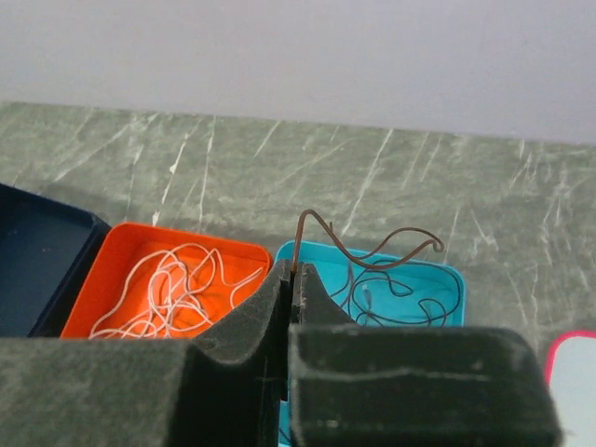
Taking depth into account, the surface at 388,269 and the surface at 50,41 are four hundred ninety-two millimetres apart.
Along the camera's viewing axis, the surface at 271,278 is one hundred twenty-five millimetres out.
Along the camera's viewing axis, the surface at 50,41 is five hundred four millimetres out.
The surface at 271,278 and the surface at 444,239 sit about three hundred sixty-five millimetres from each other.
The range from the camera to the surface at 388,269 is four hundred twenty-seven millimetres.
